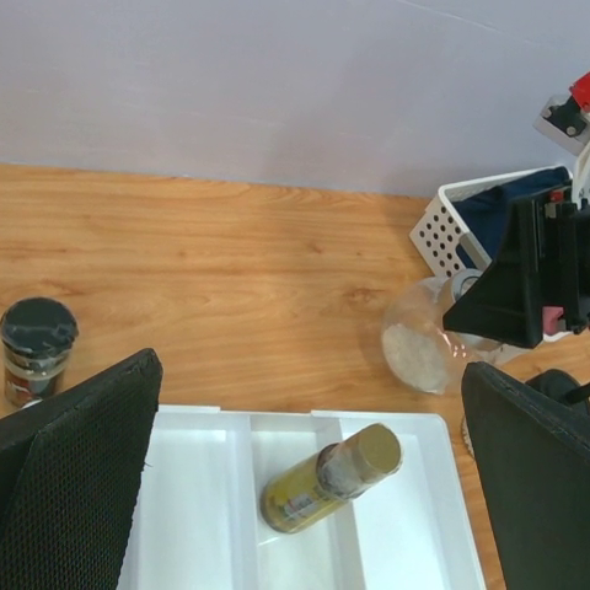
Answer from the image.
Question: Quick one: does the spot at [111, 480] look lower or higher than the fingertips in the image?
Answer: The spot at [111, 480] is lower in the image.

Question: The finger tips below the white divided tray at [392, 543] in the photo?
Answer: No.

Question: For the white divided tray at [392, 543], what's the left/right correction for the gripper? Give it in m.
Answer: Maybe 0.063 metres to the right.

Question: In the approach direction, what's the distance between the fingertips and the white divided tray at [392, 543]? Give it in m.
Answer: Approx. 0.047 metres.

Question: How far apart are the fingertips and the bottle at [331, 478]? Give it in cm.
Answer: Roughly 19.7 centimetres.

